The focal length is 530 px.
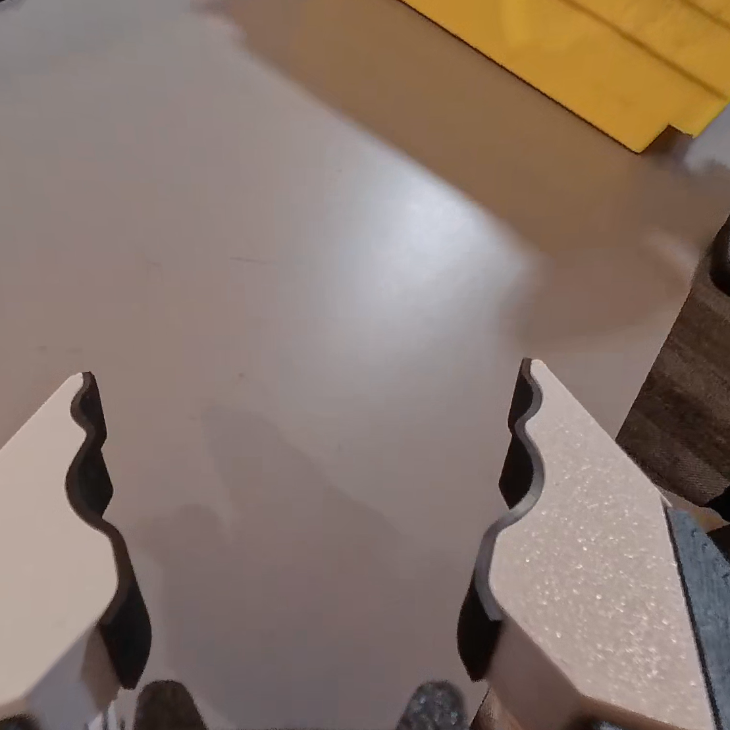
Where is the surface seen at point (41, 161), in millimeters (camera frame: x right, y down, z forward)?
(-147, -89, 232)

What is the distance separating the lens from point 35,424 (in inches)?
3.84

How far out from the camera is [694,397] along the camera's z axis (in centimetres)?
140.3

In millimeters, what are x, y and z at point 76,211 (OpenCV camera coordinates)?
(-126, -65, 224)

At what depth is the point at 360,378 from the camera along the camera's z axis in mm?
226

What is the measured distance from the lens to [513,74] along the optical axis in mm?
397

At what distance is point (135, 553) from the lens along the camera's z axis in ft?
0.53

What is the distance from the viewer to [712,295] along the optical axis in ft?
5.42

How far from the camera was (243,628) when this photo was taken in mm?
160

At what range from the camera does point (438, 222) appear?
0.29m

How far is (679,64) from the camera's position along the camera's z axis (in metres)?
0.34

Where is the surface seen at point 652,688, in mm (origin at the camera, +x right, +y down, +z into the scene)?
(33, 38, 62)
